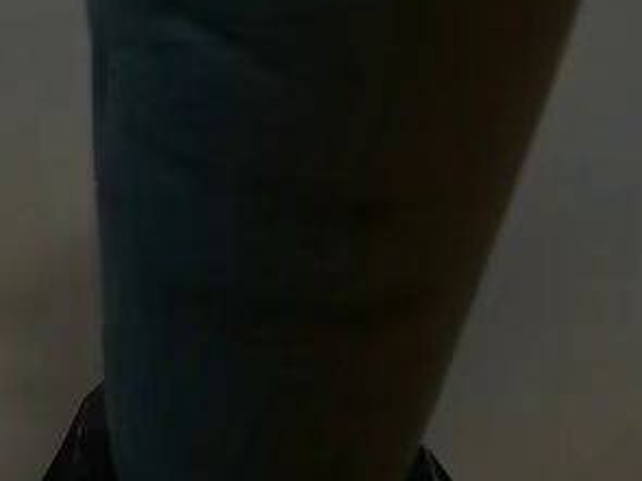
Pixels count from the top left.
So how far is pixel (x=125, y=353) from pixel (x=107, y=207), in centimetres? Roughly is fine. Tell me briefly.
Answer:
Going straight from pixel (x=125, y=353) to pixel (x=107, y=207) covers 1 cm.
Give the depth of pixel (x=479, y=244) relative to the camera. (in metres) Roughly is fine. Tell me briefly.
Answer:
In camera coordinates, pixel (x=479, y=244) has a depth of 0.06 m.
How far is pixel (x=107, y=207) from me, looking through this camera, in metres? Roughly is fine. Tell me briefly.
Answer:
Measured from the camera, pixel (x=107, y=207) is 0.05 m away.
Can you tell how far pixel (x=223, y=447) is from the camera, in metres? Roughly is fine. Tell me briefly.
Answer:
Pixel (x=223, y=447) is at a depth of 0.06 m.
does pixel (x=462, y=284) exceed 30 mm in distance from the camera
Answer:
yes
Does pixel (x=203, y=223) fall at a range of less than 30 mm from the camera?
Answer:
no
